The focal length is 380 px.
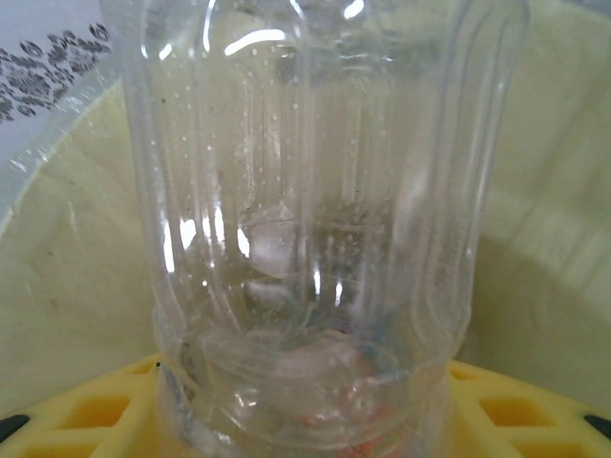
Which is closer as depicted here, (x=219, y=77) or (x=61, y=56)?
(x=219, y=77)

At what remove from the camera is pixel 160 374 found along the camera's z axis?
0.079 metres

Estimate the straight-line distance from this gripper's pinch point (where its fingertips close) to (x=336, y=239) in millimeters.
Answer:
76

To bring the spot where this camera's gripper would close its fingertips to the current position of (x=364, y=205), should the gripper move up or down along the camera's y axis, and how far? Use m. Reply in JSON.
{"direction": "up", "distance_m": 0.047}

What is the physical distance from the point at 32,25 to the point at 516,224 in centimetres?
36.7

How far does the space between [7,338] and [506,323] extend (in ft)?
0.999

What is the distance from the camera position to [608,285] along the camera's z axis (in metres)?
0.173

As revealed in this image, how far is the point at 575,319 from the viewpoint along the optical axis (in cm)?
20.4

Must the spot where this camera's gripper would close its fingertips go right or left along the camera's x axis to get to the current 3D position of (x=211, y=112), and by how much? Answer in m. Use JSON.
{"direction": "left", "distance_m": 0.035}

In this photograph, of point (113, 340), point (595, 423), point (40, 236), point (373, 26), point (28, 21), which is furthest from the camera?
point (28, 21)

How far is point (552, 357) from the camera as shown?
230 mm

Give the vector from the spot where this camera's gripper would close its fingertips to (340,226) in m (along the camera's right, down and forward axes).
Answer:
(0.014, -0.038, 0.068)

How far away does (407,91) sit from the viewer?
0.462 feet

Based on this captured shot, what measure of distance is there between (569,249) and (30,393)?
0.254 m

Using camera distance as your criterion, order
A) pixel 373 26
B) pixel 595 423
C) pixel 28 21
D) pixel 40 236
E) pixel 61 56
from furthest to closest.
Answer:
pixel 61 56 → pixel 28 21 → pixel 40 236 → pixel 373 26 → pixel 595 423

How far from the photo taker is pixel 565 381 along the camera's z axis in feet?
0.710

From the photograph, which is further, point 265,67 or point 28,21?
point 28,21

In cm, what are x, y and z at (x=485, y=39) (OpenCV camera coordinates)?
(5.8, -6.3, 12.1)

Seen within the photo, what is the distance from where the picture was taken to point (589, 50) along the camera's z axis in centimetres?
13.6

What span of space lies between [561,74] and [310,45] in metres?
0.102

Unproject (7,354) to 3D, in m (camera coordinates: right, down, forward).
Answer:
(-0.110, 0.045, 0.137)

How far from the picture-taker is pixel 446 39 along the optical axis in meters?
0.127

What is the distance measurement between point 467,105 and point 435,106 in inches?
0.44

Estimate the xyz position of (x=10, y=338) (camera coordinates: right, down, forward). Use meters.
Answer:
(-0.111, 0.039, 0.139)

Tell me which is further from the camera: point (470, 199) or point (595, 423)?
point (470, 199)

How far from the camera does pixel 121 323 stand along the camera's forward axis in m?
0.197

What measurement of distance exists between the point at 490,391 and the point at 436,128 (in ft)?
0.352
